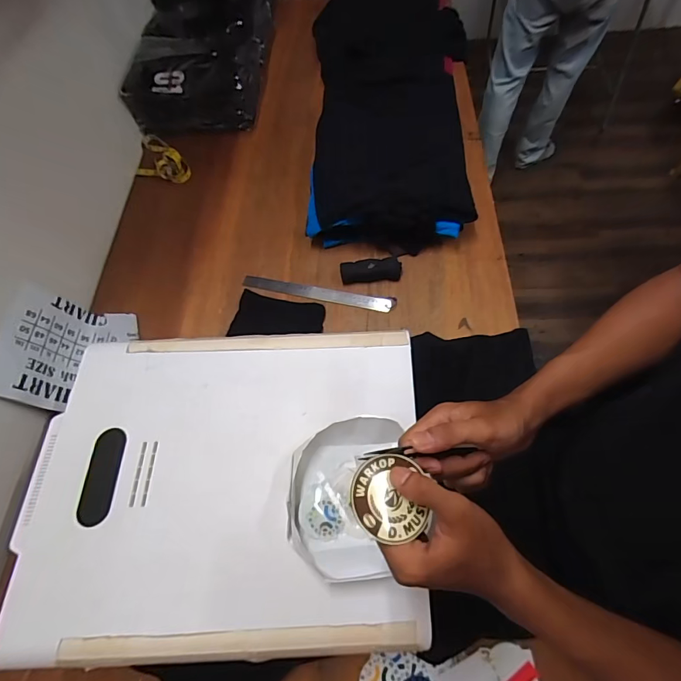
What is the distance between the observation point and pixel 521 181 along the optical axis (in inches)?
73.79

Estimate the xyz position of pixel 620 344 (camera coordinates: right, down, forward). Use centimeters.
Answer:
(28.4, 0.3, 37.7)

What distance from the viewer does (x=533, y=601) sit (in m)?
0.295

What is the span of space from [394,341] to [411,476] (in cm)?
31.4

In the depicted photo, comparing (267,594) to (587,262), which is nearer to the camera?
(267,594)

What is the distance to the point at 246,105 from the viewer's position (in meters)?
1.048

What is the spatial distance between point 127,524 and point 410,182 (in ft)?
2.489

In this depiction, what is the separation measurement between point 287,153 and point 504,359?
0.790 meters

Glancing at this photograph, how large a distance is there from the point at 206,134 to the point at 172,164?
14.2cm

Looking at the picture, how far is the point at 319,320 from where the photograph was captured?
0.829 meters

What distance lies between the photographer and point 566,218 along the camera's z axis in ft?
5.977

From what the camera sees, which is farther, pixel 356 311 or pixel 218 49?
pixel 218 49

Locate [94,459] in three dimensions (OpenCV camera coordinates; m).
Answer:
(-0.329, 0.160, 0.595)

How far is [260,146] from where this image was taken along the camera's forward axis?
1.074m

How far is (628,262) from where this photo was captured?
5.459ft

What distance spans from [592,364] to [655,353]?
0.060 m

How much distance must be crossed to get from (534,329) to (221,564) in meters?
1.432

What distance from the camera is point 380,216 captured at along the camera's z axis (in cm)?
80.7

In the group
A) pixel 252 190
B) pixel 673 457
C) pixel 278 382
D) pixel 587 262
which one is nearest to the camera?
pixel 673 457

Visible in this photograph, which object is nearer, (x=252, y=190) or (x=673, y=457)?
(x=673, y=457)

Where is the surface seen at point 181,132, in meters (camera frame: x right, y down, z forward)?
(-0.414, -0.556, 1.105)

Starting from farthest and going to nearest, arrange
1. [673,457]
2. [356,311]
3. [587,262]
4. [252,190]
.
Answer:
1. [587,262]
2. [252,190]
3. [356,311]
4. [673,457]

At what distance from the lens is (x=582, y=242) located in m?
1.752
